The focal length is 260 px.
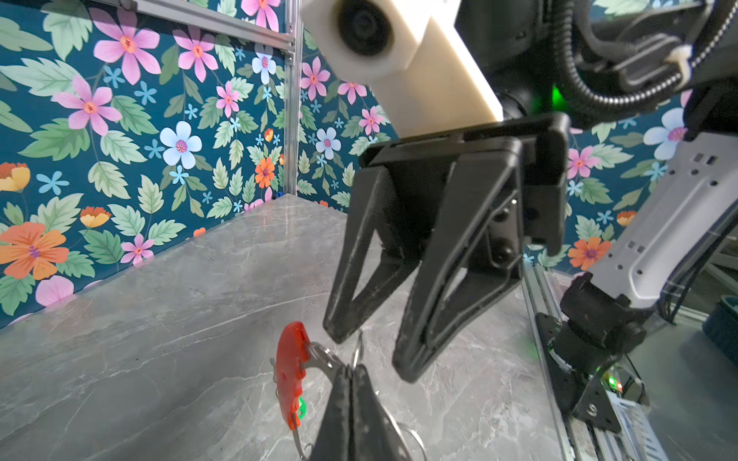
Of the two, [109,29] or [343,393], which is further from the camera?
[109,29]

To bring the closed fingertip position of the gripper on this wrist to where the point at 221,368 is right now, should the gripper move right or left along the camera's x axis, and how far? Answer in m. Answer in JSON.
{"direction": "left", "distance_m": 0.176}

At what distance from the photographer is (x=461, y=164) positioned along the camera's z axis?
0.102 m

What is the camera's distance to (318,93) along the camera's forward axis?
2.477 ft

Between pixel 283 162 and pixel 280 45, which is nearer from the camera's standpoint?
pixel 280 45

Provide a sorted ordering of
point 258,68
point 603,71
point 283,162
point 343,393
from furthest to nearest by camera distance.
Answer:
point 283,162
point 258,68
point 603,71
point 343,393

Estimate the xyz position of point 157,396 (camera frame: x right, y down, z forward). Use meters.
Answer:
(-0.234, 0.182, 0.307)

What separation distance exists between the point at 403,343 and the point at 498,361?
0.431m

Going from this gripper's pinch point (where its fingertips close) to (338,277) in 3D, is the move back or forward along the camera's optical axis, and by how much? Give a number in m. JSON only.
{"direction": "forward", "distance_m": 0.022}

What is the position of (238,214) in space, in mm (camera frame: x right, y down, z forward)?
(-323, -50, 721)

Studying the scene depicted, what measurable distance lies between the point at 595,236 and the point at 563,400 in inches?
17.06

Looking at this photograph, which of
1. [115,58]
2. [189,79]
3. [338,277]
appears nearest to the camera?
[338,277]

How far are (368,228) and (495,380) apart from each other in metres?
0.399

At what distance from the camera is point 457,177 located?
10.1cm

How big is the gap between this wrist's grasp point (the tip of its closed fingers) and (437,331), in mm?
36

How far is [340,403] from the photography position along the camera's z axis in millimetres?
75

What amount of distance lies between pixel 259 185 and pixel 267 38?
0.346 meters

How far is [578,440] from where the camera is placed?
1.088 feet

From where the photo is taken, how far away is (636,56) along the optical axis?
0.141 meters

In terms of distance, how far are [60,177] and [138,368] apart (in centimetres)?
29.1

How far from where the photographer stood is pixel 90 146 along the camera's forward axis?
40.0cm

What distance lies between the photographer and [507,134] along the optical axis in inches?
4.35

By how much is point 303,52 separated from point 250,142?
28.5cm

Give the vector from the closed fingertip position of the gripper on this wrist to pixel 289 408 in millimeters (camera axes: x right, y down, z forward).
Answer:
(-42, 57, 75)

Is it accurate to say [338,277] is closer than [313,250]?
Yes

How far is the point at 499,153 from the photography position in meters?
0.096

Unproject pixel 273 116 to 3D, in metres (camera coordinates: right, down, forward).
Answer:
(-0.232, -0.315, 0.745)
